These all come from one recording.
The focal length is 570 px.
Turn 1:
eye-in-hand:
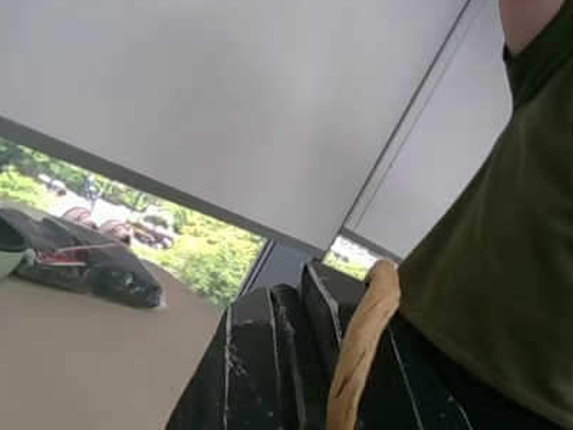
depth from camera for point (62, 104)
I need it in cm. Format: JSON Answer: {"estimate_cm": 80.2}
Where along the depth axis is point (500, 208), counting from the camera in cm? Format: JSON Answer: {"estimate_cm": 92.9}
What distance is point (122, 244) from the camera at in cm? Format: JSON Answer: {"estimate_cm": 69.8}
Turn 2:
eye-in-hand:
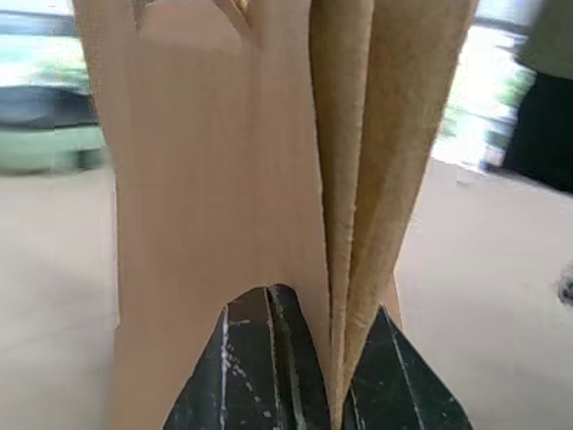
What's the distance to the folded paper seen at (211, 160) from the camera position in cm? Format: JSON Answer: {"estimate_cm": 11.5}
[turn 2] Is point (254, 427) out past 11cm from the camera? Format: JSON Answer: {"estimate": false}
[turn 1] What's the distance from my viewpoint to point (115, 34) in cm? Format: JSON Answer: {"estimate_cm": 82.1}
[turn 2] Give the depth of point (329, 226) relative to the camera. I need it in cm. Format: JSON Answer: {"estimate_cm": 6.5}
